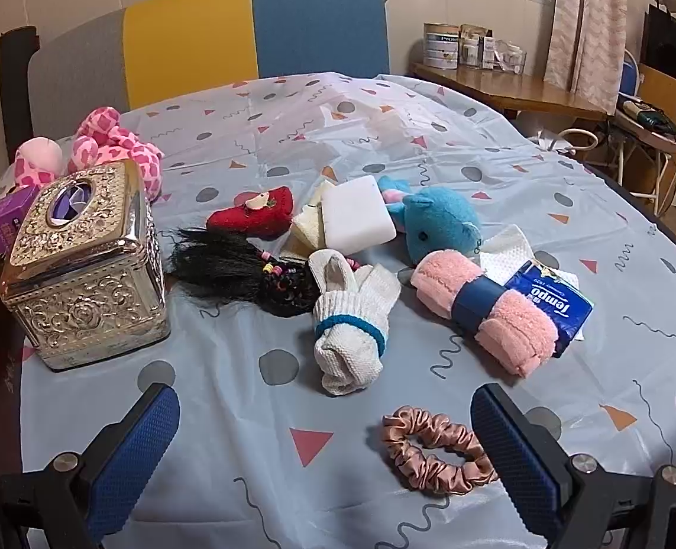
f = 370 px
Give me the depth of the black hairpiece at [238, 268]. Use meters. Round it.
Roughly 0.29 m.
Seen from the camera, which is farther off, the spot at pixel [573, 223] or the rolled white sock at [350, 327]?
Looks like the spot at pixel [573, 223].
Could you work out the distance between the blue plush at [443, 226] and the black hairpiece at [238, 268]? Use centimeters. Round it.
Approximately 17 cm.
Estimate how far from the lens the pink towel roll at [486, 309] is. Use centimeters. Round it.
That's 25 cm.
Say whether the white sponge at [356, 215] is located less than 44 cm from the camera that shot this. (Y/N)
Y.
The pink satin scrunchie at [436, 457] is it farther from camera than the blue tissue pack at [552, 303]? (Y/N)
N.
